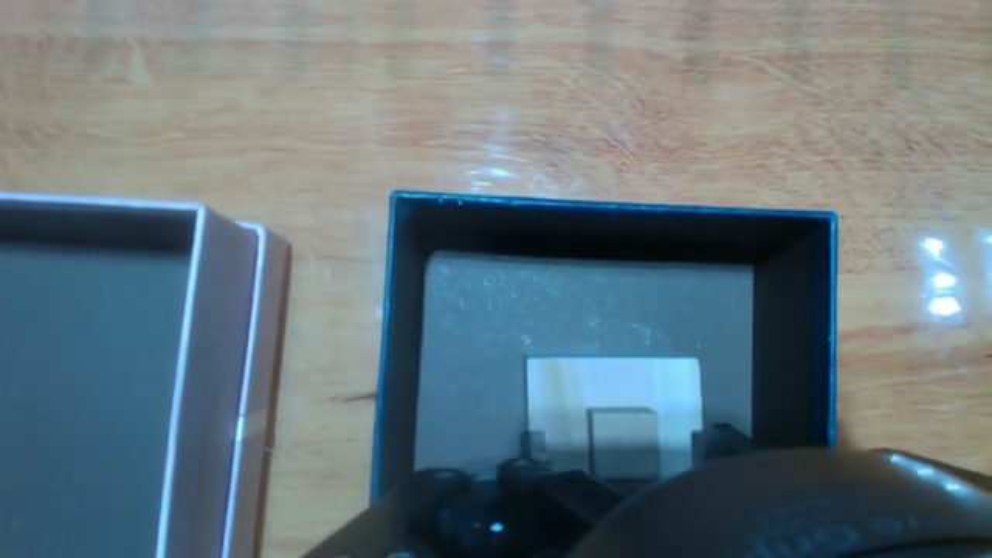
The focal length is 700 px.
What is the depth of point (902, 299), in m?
0.306
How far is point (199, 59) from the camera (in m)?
0.318
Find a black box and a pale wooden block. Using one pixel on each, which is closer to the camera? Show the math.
Black box: at (524, 278), depth ≈ 30.0 cm
Pale wooden block: at (574, 385), depth ≈ 23.2 cm
Comparison: 23.2 < 30.0
Closer: pale wooden block
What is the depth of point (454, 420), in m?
0.293
